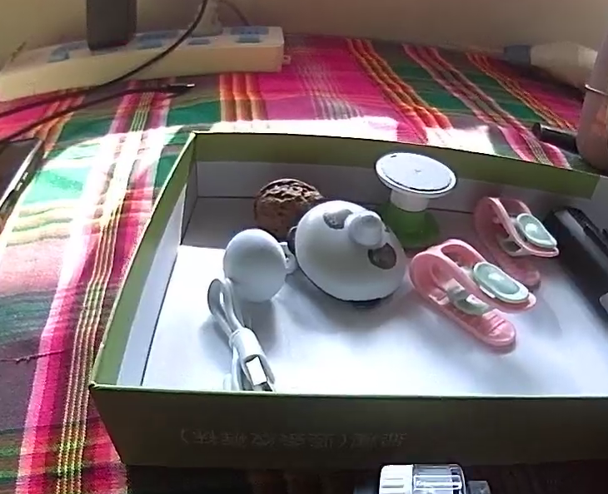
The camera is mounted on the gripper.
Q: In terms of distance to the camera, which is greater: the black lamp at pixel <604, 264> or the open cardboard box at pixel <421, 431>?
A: the black lamp
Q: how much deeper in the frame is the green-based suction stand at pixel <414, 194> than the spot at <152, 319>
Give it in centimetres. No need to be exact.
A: 3 centimeters
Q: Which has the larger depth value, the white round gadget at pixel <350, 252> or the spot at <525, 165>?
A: the spot at <525, 165>
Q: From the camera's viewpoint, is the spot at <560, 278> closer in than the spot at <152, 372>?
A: no
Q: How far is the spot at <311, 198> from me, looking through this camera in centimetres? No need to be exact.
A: 21 centimeters
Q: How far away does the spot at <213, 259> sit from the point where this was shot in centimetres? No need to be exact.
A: 21 centimeters
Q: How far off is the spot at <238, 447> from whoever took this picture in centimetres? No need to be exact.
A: 13 centimeters
